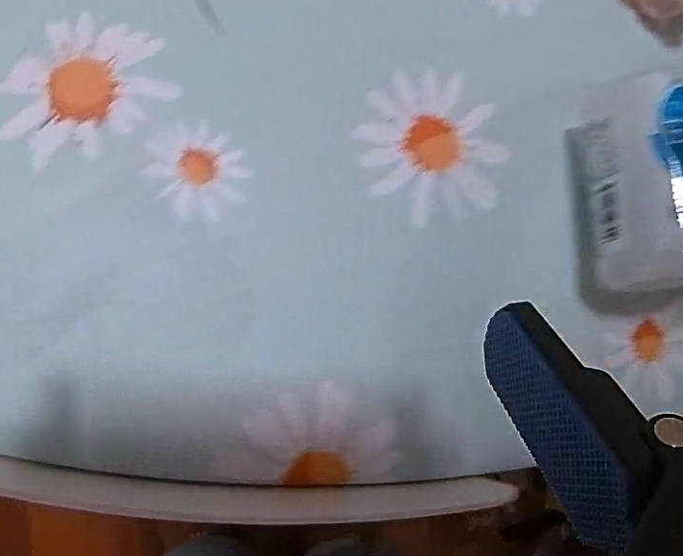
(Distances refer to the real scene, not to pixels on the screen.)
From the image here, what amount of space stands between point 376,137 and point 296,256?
0.182 ft

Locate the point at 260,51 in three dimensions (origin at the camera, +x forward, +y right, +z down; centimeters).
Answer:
(21.0, -3.0, -8.5)

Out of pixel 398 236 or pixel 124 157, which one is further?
pixel 398 236

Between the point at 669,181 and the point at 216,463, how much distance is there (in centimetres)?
17.8

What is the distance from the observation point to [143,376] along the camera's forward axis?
180mm

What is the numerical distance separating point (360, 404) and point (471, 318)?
0.170 ft

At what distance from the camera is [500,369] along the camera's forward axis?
0.382 feet

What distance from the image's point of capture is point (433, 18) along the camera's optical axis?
0.770 ft

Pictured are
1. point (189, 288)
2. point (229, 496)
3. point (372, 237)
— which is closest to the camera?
point (229, 496)

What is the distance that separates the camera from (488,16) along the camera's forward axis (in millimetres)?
243

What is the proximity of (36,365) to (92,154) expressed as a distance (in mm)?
75

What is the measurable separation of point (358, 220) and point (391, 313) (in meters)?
0.035

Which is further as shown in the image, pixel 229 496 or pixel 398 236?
pixel 398 236

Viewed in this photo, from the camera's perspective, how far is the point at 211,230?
194mm

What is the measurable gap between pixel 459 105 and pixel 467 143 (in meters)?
0.017

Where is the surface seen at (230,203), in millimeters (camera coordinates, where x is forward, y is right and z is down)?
(198, -38, -25)

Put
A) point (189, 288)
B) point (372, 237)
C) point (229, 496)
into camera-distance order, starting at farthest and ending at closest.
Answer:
point (372, 237) → point (189, 288) → point (229, 496)

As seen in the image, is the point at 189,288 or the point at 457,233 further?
the point at 457,233

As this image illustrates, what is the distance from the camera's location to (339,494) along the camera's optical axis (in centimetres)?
18.3

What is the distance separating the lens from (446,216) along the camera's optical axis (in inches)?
8.65

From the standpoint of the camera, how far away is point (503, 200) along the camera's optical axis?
228 millimetres

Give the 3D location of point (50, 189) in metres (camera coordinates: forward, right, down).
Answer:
(0.180, -0.097, -0.027)

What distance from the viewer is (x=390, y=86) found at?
0.731 ft
